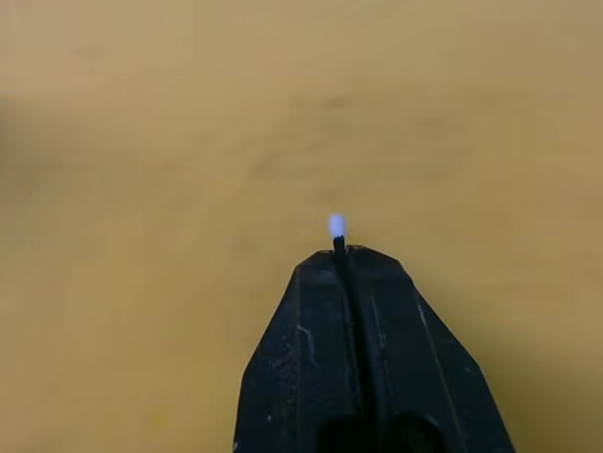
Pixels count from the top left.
[request] Using depth, how far is pixel <199, 280> from the match at <335, 227> (cm)?
[reply] 3.3
[request] Taking depth into account, what's the distance between pixel <414, 245> and pixel <376, 265> (cm)?
[reply] 2.6
[request] From the camera's point of view, which is nearer: pixel <321, 375> or the match at <335, 227>?
[reply] pixel <321, 375>
